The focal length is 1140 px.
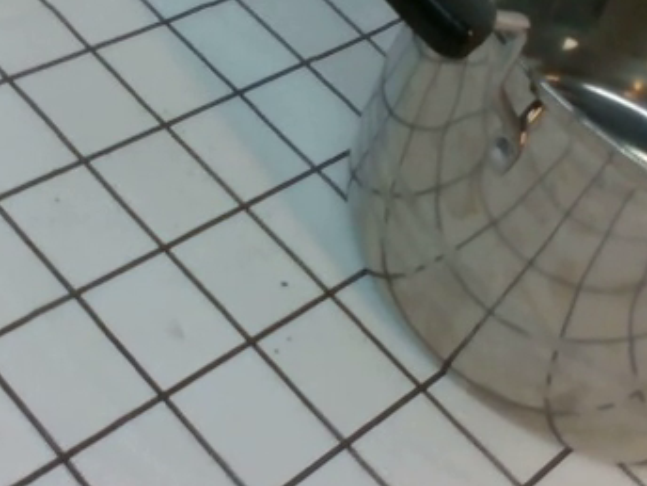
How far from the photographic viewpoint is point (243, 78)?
0.486 meters

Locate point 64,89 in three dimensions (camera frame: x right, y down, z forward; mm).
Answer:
(-103, -61, 451)

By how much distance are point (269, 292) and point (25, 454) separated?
0.367 ft

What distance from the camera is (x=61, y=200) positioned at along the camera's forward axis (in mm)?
415

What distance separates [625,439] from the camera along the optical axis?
1.330ft

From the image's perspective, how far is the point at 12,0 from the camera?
0.472 meters

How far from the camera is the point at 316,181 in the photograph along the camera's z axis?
46.2 centimetres

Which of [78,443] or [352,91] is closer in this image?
[78,443]

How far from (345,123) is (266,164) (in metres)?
0.047

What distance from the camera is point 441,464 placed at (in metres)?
0.396

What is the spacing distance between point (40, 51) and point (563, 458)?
0.843 feet

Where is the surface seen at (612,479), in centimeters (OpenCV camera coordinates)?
(10.3, 8.5, 41.6)

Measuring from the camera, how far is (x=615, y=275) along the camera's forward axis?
1.140 ft

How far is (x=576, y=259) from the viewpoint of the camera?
350 millimetres

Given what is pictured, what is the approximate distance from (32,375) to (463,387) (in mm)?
155

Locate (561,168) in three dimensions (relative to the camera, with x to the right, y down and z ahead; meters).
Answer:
(0.068, -0.021, 0.332)

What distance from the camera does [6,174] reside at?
41.5cm

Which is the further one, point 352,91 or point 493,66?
point 352,91

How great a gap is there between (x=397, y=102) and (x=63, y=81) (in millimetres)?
142

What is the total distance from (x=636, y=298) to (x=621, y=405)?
5.6 cm

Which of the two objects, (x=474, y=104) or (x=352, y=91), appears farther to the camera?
(x=352, y=91)
